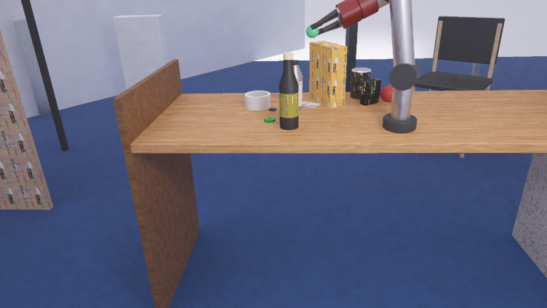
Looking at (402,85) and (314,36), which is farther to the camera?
(314,36)

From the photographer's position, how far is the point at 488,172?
95.88 inches

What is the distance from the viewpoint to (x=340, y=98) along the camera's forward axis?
1420mm

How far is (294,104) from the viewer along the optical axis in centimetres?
120.0

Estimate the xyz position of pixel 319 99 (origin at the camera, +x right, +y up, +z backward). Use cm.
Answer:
(17.3, 20.3, -148.0)

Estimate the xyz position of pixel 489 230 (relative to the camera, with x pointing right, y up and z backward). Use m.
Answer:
(1.037, -0.365, -1.891)

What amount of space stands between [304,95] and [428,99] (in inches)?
18.58

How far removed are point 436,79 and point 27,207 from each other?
105.03 inches

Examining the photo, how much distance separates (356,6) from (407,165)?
161.4cm

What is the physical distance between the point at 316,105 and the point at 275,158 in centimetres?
128.1

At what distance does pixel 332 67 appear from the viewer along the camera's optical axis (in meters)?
1.36

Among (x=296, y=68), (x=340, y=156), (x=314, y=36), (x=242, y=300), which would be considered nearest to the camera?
(x=314, y=36)

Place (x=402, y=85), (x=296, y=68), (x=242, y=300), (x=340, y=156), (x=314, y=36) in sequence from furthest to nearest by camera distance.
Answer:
(x=340, y=156), (x=242, y=300), (x=296, y=68), (x=314, y=36), (x=402, y=85)

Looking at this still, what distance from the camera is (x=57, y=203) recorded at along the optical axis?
2.24 m

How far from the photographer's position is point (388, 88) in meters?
1.44

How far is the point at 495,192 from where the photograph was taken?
2.21 metres

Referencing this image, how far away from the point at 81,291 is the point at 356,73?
1391 mm

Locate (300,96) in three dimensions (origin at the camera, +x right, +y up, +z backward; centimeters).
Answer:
(9.4, 20.1, -138.7)

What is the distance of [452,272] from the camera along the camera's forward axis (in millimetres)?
1630

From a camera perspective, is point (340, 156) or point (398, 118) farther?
point (340, 156)

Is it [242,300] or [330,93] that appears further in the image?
[242,300]

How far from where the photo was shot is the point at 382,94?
144.5cm

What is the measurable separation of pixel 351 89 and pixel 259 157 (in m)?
1.31
